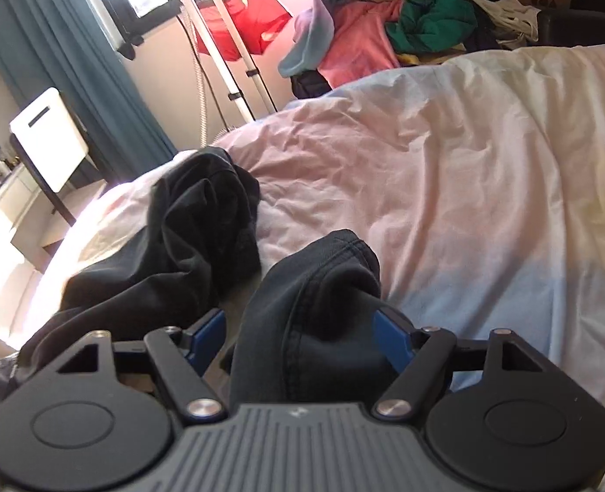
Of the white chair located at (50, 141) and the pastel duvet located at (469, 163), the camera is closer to the pastel duvet.
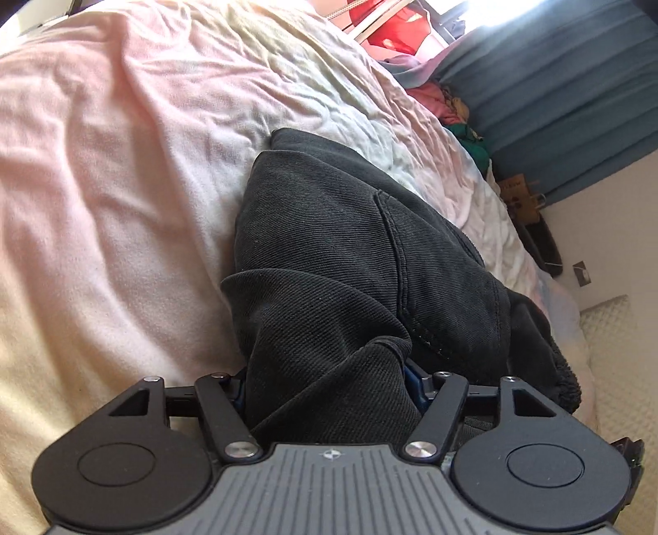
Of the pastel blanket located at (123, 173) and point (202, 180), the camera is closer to the pastel blanket located at (123, 173).
